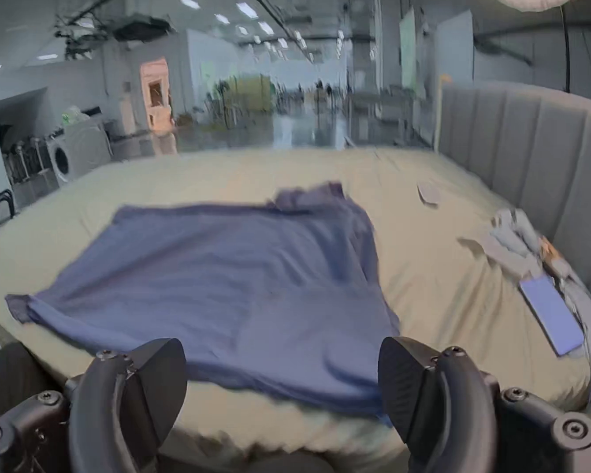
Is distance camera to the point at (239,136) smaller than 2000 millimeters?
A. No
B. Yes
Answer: A
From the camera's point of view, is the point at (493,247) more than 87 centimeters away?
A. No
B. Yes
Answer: A
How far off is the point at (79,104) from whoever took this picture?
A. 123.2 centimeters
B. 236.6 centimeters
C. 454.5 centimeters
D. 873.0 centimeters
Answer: C
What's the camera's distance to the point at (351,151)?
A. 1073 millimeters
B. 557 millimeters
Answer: A
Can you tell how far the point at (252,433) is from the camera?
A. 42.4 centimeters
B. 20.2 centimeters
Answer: B
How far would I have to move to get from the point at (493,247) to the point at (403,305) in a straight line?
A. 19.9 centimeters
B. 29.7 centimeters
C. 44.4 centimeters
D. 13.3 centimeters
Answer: B
